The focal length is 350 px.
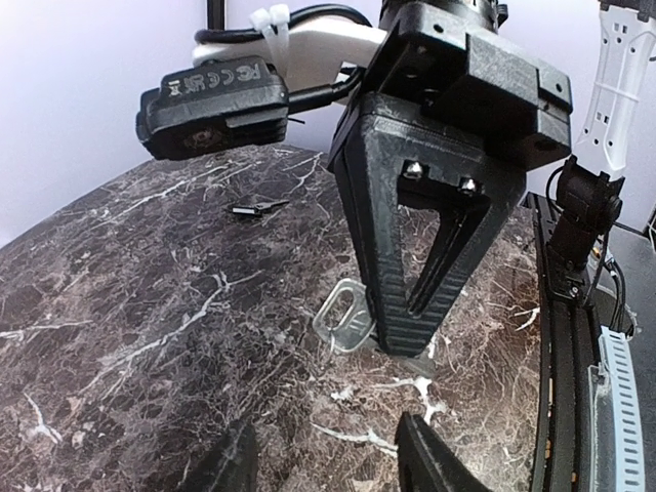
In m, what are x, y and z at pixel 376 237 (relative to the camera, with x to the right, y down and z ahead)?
(0.018, -0.003, 0.112)

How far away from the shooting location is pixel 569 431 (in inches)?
8.80

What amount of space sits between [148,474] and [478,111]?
28.6cm

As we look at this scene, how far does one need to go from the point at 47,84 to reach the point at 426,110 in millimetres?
607

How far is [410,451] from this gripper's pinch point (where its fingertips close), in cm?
2.9

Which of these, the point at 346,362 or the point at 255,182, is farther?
the point at 255,182

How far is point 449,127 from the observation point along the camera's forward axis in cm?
10.8

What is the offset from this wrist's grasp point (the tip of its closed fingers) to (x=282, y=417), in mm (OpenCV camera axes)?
(-31, 76, 155)

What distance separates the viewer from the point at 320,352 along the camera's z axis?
0.301 metres

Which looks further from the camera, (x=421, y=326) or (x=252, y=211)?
(x=252, y=211)

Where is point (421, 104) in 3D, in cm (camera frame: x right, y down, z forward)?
(3.4, -4.8, 10.7)

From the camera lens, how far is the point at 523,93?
8.3cm

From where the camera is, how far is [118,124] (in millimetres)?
573

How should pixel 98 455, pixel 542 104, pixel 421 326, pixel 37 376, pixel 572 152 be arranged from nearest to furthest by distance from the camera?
pixel 542 104 < pixel 421 326 < pixel 98 455 < pixel 37 376 < pixel 572 152

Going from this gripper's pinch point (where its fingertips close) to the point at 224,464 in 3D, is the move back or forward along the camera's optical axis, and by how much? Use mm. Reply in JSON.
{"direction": "back", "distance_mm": 25}

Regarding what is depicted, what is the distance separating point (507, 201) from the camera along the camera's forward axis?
0.112m

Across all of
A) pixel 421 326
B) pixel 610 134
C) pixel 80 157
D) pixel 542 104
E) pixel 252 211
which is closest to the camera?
pixel 542 104

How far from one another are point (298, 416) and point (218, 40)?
0.248 m

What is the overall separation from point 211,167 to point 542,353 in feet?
1.896

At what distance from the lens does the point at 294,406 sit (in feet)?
0.840

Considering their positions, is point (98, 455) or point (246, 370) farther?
point (246, 370)

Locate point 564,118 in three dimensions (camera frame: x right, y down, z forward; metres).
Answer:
(0.078, -0.041, 0.088)

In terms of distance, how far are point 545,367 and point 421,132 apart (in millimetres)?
301

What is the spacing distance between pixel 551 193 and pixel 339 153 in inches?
24.59

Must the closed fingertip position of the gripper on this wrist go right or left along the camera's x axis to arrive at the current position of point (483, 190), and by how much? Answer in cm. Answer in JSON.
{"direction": "right", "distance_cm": 5.4}

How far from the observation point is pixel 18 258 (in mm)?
372

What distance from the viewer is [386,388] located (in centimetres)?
27.1
